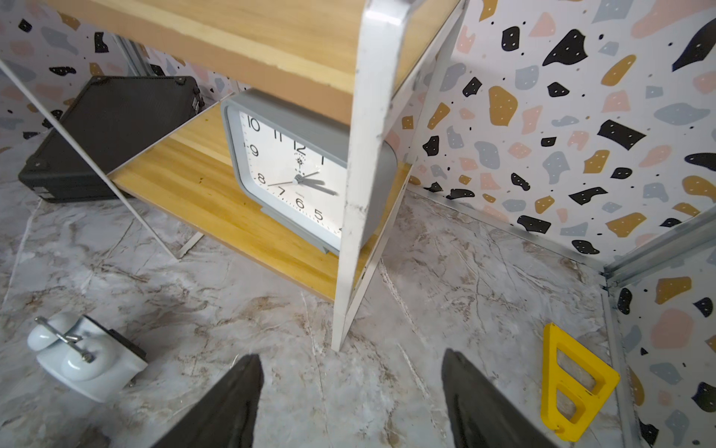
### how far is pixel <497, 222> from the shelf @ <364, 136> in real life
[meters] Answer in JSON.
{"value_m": 0.522}

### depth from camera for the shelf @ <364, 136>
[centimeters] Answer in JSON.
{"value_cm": 8.5}

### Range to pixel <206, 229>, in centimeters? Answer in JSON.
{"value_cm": 24.7}

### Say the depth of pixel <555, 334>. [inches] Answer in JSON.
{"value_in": 14.5}

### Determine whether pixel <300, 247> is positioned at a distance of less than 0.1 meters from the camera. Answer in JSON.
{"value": false}

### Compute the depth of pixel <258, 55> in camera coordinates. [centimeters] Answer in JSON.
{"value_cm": 9.1}

